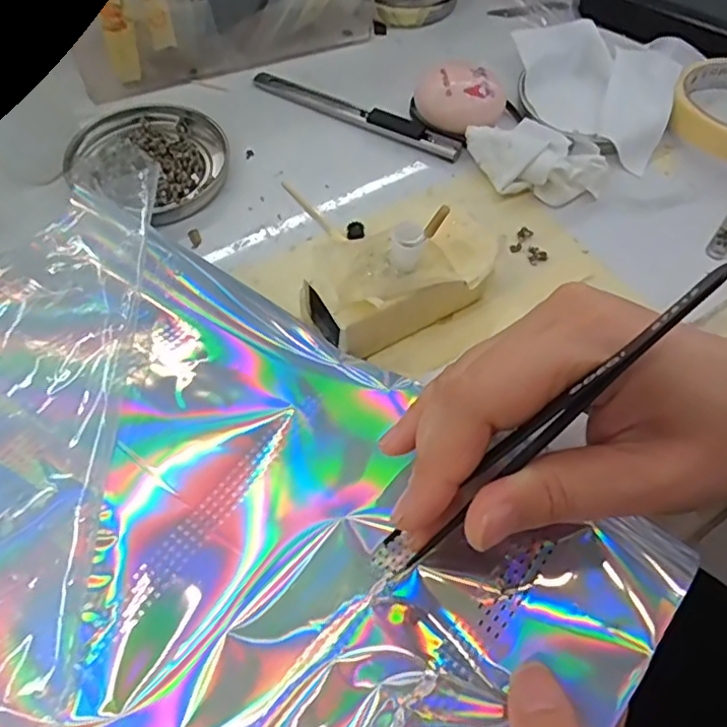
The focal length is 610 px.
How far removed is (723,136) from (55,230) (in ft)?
1.099

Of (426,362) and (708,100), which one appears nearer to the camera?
(426,362)

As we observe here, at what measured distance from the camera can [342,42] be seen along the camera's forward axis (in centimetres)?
38.3

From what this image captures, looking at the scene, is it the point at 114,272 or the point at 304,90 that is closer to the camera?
the point at 114,272

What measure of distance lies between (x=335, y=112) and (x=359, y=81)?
46 millimetres

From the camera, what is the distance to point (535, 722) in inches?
6.73

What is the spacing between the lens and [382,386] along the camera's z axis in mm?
251

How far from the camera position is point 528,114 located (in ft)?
1.125

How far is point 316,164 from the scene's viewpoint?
32.5 centimetres

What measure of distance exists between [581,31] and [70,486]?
368 millimetres

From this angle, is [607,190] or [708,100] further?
[708,100]

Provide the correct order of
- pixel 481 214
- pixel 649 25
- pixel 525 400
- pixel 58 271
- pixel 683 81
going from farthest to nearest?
pixel 649 25 → pixel 683 81 → pixel 481 214 → pixel 58 271 → pixel 525 400

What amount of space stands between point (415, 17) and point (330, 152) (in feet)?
0.430

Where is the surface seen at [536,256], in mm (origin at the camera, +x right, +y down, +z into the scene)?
(84, -52, 298)

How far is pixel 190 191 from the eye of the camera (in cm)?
31.0

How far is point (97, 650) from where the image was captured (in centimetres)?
19.8

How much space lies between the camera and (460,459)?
0.556 feet

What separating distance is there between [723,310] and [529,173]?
0.373 feet

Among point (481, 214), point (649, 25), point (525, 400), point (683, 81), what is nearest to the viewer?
point (525, 400)

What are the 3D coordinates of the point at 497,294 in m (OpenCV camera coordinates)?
(0.062, -0.032, 0.286)

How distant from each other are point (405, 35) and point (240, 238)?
0.196 meters

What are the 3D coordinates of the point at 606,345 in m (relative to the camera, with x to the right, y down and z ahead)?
(0.064, -0.005, 0.162)

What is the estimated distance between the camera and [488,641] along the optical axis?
0.205 m
